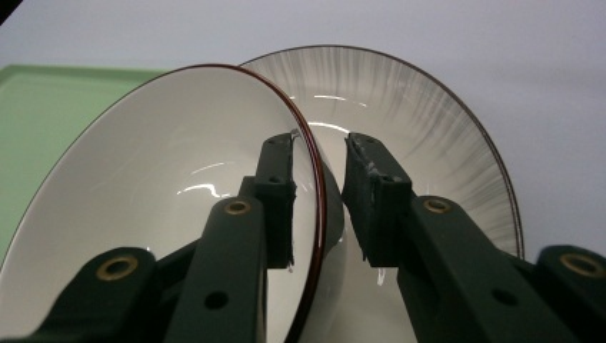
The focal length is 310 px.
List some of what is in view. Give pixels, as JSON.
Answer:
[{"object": "bowl", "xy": [179, 186]}]

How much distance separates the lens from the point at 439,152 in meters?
0.121

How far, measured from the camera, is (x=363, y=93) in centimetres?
14.8

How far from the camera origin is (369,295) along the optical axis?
12.0 cm

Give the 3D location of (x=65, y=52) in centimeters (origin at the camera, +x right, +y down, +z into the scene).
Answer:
(-28.2, -14.2, 36.7)

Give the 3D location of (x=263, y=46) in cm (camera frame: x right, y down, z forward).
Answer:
(-2.7, -8.9, 22.1)

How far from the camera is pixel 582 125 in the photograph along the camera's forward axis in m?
0.121

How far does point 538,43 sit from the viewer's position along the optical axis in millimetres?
143

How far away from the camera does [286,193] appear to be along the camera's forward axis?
0.078 metres

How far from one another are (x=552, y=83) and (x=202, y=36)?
24.2 cm

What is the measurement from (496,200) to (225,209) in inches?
3.25

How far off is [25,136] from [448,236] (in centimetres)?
38.7

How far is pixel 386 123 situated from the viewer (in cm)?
14.1

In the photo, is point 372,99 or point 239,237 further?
point 372,99

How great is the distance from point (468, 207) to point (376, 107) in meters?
0.061

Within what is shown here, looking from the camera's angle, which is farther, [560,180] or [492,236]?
[560,180]

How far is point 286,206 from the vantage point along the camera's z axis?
3.11 inches

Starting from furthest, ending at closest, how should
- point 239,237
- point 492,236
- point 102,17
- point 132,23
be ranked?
point 102,17
point 132,23
point 492,236
point 239,237
